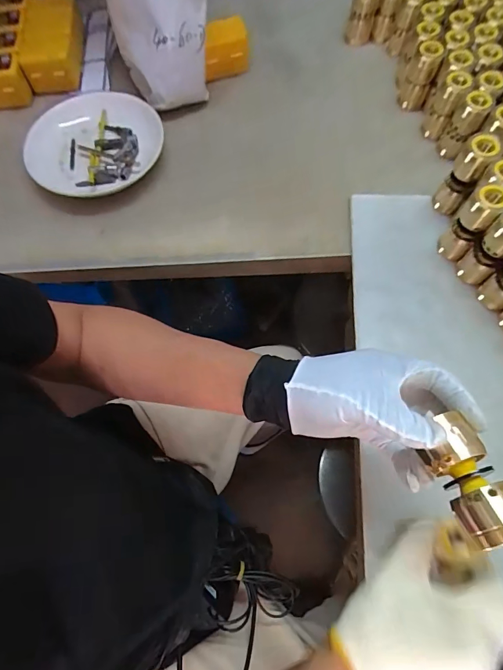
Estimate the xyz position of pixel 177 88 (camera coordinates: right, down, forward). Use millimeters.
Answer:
(-117, -364, 625)

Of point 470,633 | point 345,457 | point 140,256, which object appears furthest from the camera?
point 345,457

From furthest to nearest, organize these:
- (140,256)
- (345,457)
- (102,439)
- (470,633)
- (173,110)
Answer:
(345,457), (173,110), (140,256), (102,439), (470,633)

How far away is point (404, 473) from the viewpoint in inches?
11.62

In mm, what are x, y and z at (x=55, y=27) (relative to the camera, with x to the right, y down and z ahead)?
(-326, -492, 675)

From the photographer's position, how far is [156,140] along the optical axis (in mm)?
579

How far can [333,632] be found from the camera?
271mm

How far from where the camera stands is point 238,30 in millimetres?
641

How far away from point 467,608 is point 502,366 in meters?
0.297

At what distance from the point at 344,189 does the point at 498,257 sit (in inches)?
9.44

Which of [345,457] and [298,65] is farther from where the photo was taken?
[345,457]

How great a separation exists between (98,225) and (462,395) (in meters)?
0.501

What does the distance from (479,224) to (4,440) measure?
58.4 cm

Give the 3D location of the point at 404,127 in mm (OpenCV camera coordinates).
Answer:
(231, -311, 655)

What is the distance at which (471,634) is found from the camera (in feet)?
0.803

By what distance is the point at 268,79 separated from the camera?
687 millimetres

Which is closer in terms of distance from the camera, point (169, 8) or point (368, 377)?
point (368, 377)

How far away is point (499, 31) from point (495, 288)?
396 mm

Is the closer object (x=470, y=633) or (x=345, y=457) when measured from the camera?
(x=470, y=633)

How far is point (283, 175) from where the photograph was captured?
594mm

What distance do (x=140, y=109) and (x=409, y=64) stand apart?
406 millimetres

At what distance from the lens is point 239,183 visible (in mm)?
568

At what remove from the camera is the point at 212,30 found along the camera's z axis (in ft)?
2.049
